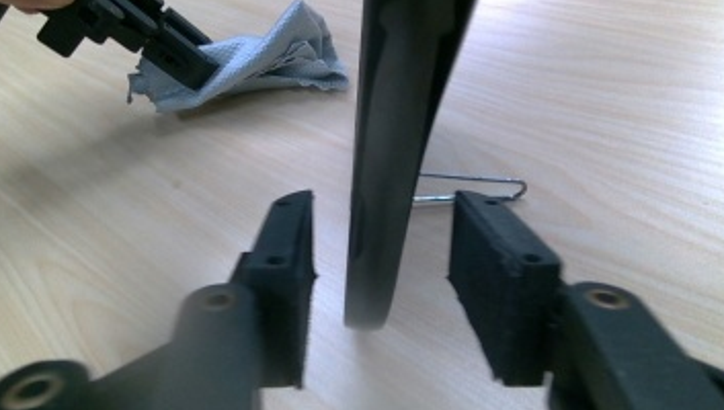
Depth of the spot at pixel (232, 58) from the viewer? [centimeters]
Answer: 27.3 centimeters.
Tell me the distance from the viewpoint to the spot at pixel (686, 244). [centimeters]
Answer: 19.9 centimeters.
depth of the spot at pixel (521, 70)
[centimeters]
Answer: 28.7 centimeters.
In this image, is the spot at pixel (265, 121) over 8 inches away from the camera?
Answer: Yes.
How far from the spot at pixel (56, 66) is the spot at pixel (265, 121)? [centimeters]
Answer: 22.8 centimeters.
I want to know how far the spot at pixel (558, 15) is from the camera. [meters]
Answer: 0.321 meters.
